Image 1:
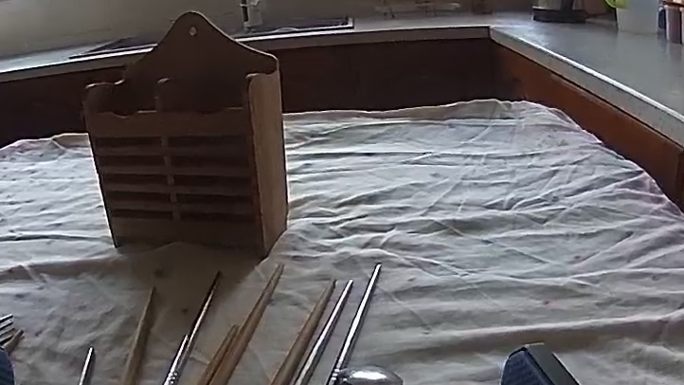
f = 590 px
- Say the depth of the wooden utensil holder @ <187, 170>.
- 446 mm.
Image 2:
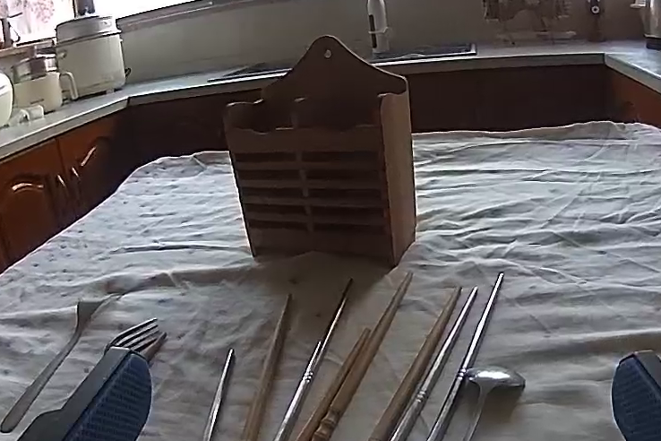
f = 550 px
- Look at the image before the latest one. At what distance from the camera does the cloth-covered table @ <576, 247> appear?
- 387 mm.
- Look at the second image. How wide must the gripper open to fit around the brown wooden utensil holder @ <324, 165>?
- 158 mm.
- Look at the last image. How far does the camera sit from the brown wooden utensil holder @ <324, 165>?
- 441 mm.
